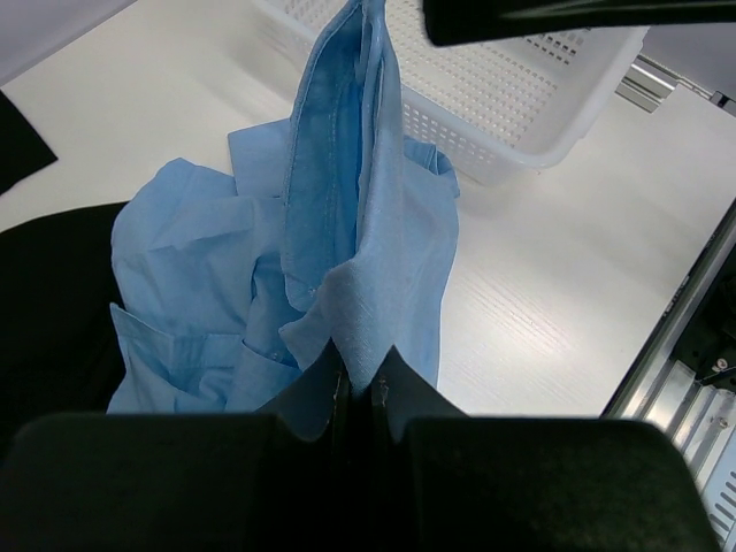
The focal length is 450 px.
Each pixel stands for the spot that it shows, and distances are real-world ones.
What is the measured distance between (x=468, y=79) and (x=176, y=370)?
1.488 feet

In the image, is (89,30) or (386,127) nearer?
(386,127)

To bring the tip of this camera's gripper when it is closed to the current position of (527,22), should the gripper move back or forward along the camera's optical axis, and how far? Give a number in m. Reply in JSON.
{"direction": "back", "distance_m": 0.071}

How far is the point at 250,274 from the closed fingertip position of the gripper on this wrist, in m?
0.26

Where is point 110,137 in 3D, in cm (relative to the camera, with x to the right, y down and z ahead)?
(-28.0, -15.5, 48.0)

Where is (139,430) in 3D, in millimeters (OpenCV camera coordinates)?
(-17, 11, 34)

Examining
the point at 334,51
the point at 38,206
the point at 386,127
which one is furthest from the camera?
the point at 38,206

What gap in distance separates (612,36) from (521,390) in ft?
1.27

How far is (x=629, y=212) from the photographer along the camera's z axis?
19.23 inches

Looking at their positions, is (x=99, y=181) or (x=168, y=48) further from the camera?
(x=168, y=48)

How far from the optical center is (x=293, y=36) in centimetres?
42.9

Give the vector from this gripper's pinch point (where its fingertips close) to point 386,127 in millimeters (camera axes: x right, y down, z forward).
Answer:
(7, -62, -25)

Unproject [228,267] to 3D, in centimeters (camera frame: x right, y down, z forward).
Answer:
(-12.5, -1.1, 39.7)

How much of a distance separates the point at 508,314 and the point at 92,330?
1.246 ft

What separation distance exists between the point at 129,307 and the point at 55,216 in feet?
0.42

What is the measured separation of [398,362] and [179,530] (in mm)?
81

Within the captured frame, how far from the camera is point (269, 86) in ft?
1.70

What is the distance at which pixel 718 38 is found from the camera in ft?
1.85

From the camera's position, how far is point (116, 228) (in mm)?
418

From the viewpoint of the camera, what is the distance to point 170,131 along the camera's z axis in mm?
488

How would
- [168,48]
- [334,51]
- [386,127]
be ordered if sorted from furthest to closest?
[168,48] > [334,51] > [386,127]

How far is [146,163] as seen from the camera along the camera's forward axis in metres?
0.47

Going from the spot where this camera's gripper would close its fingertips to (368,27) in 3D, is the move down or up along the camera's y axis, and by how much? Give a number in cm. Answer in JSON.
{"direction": "up", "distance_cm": 9.9}

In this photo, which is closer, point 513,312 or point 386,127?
point 386,127

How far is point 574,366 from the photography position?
1.390ft

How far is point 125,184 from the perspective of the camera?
46.2 centimetres

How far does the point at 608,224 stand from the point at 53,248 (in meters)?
0.56
